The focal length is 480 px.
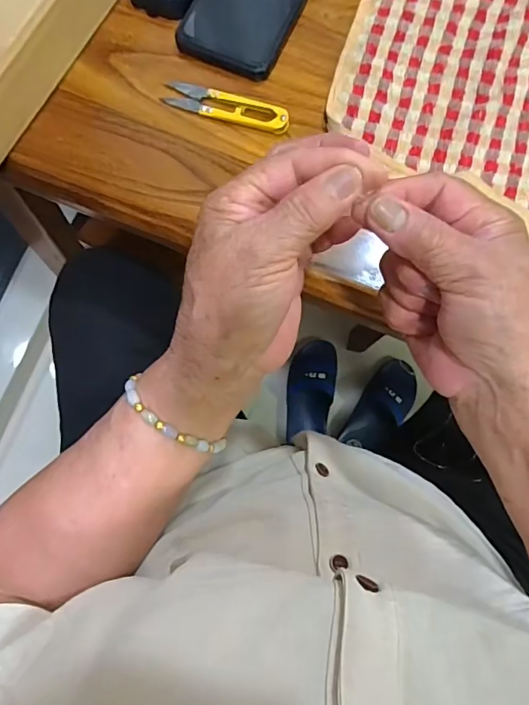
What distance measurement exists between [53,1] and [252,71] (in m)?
0.145

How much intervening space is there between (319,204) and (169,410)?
0.395ft

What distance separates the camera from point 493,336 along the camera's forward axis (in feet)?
0.703

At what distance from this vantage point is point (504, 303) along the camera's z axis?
0.696 feet

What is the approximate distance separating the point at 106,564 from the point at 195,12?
15.66 inches

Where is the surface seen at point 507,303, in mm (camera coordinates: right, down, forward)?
(107, -22, 212)

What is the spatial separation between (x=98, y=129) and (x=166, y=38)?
0.096 meters

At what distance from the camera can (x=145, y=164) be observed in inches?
14.24

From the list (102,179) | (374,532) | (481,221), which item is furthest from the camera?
(102,179)

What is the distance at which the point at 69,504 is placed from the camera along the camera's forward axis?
25.2 centimetres

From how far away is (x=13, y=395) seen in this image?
110.7 cm

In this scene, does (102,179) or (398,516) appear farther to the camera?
(102,179)

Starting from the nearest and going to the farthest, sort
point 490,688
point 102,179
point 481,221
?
point 490,688, point 481,221, point 102,179

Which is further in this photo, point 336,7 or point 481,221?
point 336,7

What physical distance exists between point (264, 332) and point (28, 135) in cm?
28.3

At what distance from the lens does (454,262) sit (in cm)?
21.6

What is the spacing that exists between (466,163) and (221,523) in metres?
0.307

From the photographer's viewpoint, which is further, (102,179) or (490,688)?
(102,179)

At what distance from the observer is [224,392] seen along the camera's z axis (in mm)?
242

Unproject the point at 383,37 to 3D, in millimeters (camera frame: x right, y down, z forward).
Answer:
(92, -245, 374)

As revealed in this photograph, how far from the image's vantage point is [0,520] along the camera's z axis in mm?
268

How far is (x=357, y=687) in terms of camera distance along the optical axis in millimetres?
182

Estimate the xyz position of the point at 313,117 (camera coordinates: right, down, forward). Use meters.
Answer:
(0.037, -0.178, 0.365)
